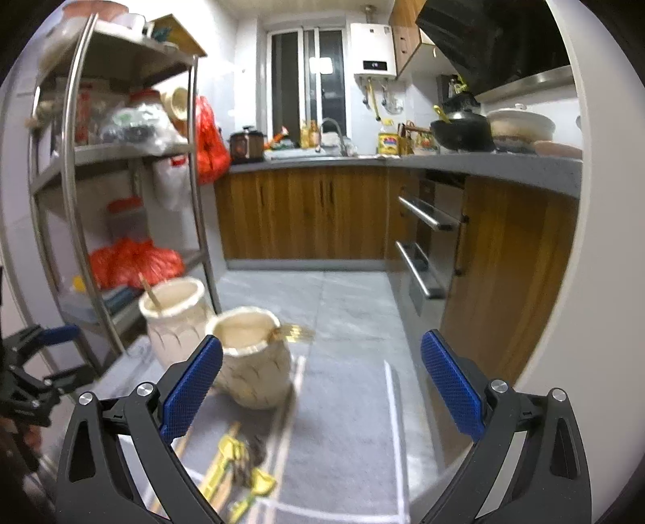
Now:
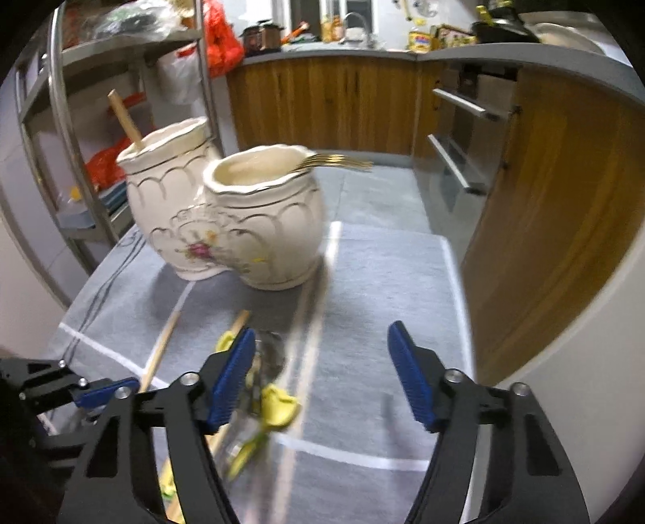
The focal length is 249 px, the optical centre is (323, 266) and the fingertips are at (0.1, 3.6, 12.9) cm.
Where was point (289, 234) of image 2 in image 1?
[267, 378]
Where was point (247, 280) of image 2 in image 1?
[238, 402]
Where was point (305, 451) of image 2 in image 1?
[280, 509]
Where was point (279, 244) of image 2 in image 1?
[260, 384]
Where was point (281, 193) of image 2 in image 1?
[261, 354]
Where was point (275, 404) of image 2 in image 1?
[260, 480]
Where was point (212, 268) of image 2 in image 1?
[212, 390]
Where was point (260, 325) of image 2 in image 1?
[248, 432]
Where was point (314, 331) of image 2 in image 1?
[285, 437]
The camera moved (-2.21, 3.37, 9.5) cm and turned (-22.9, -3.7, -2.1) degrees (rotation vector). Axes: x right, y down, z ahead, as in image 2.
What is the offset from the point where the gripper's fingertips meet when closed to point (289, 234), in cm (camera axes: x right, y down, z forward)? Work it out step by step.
Same point in image 1: (267, 378)
Lens distortion: too large to triangulate
Depth by eye ≈ 16.1 cm
Right of the camera = (x - centre x) × depth / focal length = (289 - 323) × 16.1 / 249 = -2.2 cm
Down from the camera = (y - centre y) × depth / focal length = (234 - 266) × 16.1 / 249 = -2.1 cm
From the fingertips = (right, down, depth) - fingertips = (-2.2, -2.1, 16.1) - (0.1, 3.6, 12.9) = (-2.3, -5.7, 3.2) cm
Between the fingers? no
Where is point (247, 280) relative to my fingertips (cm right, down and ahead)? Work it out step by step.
Same point in image 1: (238, 402)
Lens distortion: too large to triangulate
Depth by eye ≈ 19.8 cm
Right of the camera ≈ -6.2 cm
Down from the camera ≈ 1.1 cm
From the fingertips = (right, down, depth) - fingertips = (-6.2, 1.1, 19.8) - (0.1, 3.6, 12.9) = (-6.3, -2.5, 6.9) cm
Between the fingers? no
